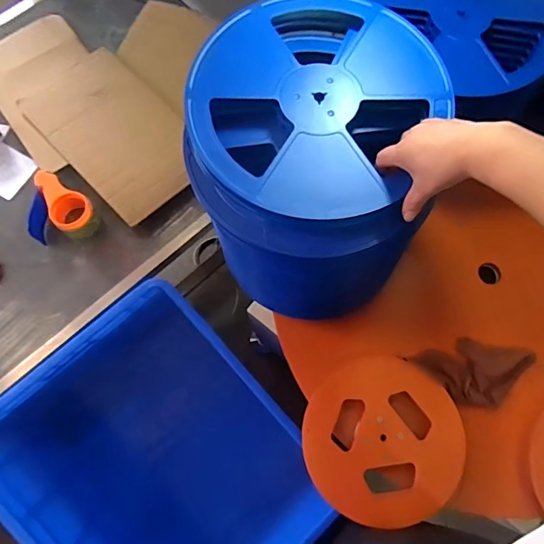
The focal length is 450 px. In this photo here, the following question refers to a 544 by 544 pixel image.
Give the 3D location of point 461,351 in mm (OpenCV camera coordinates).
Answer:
(355, 149, 830)

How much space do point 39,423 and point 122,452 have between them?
0.209 m

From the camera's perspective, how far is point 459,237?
3.012 ft

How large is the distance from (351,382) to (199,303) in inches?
24.59

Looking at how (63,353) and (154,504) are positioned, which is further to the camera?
(154,504)

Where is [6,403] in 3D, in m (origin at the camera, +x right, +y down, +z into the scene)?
(-0.502, 0.250, 0.871)

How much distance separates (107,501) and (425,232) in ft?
3.061

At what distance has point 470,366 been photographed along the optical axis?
2.685ft

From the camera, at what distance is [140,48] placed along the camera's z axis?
109.5 cm

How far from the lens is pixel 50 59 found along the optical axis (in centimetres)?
107.8

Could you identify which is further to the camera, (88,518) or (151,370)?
(151,370)

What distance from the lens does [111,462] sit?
3.534 ft

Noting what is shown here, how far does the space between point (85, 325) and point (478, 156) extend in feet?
2.500

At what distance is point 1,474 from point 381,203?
0.854 meters

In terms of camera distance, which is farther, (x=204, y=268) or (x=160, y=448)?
(x=204, y=268)

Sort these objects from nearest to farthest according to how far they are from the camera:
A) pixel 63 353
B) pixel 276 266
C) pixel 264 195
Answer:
pixel 264 195
pixel 276 266
pixel 63 353

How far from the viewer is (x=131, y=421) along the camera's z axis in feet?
3.684

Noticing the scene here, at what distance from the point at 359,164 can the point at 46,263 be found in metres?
0.716

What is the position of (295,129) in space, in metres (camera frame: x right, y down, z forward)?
(0.028, -0.171, 0.544)

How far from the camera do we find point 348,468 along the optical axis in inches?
29.74

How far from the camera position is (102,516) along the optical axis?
1019 mm

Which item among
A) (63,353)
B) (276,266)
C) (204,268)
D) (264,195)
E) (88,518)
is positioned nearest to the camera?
(264,195)

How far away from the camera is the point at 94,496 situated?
102.7cm
